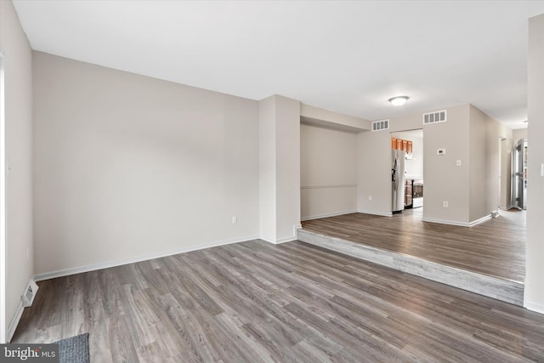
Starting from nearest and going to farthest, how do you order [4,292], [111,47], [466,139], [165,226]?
1. [4,292]
2. [111,47]
3. [165,226]
4. [466,139]

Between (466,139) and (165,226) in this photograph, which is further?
(466,139)

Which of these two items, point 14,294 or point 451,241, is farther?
point 451,241

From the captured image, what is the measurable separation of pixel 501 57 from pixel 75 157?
5340mm

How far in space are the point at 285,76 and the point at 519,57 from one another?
2.85 meters

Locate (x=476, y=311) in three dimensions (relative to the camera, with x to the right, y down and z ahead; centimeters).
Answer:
(184, 117, 222)

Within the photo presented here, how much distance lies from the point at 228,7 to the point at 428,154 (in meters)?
5.25

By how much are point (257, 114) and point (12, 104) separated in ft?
11.0

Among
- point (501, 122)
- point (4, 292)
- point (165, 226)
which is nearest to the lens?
point (4, 292)

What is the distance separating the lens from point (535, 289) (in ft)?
7.22

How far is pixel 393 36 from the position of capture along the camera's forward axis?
253 cm

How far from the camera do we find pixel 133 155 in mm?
3434

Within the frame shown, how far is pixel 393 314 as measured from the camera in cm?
217

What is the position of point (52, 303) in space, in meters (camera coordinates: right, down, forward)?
(-2.12, 1.18, 2.37)

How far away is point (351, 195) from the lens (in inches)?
268

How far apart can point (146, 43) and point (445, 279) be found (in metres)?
4.25

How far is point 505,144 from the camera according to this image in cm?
750

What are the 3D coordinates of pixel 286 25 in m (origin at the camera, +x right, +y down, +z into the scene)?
(0.14, -1.50, 2.36)

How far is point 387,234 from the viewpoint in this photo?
439cm

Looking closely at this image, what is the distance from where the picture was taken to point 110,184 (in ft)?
10.8

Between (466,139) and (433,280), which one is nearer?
(433,280)

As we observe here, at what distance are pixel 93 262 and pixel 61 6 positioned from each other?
280 centimetres

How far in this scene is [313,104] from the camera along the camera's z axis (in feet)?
16.7
